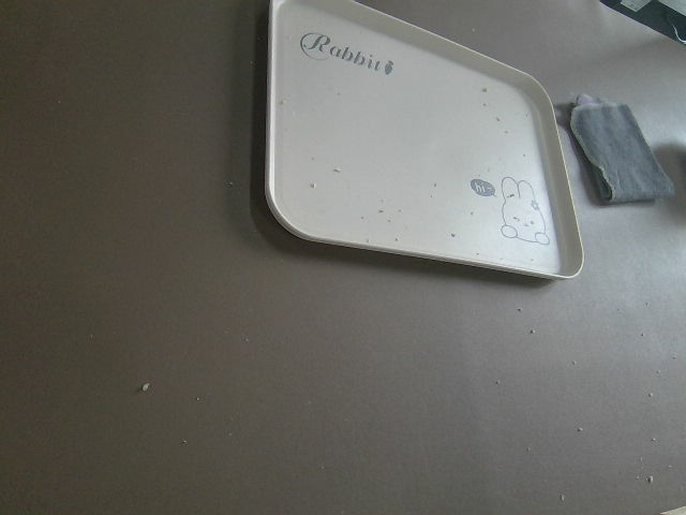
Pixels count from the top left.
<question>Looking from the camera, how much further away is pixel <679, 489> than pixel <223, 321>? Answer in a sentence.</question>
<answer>Depth-wise, pixel <679, 489> exceeds pixel <223, 321> by 14.6 cm.</answer>
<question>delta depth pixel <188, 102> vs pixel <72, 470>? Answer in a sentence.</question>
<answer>The distance from the camera to pixel <188, 102> minus the distance to pixel <72, 470> comes out to 9.1 cm.</answer>
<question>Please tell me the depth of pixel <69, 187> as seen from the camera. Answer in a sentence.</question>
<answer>Pixel <69, 187> has a depth from the camera of 27.5 cm.</answer>
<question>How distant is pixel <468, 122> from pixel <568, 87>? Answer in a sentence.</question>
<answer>From pixel <568, 87> to pixel <468, 122> it is 19.1 cm.</answer>
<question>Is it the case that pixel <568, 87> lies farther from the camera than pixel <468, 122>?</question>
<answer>Yes.</answer>
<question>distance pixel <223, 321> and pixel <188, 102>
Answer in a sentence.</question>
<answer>Measured point to point, pixel <223, 321> and pixel <188, 102> are 14.7 cm apart.</answer>
